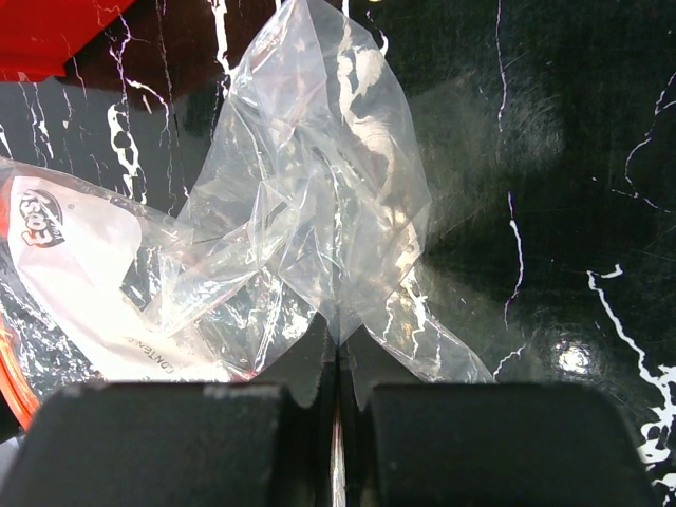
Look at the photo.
What's the depth of the surface at (608, 265) in this frame? I need it in mm. Answer: 141
Please verify whether the lens is less than 400 mm from the surface at (224, 243). (yes/no) Answer: yes
what depth is the surface at (311, 135) at
I need it in mm. Answer: 181
Find the distance between the surface at (640, 436) and the camera. I need it in mm. Answer: 151
Depth reading at the surface at (606, 117)? I need it in mm. Answer: 131
What's the depth to the surface at (561, 486)? I need it in mm. Answer: 29
Roughly how far is the surface at (608, 265) from the surface at (421, 163) in the actual scene? I need it in mm. Answer: 76
Checking: how far is the surface at (421, 163) from my camera right now? I need it in mm. Answer: 165
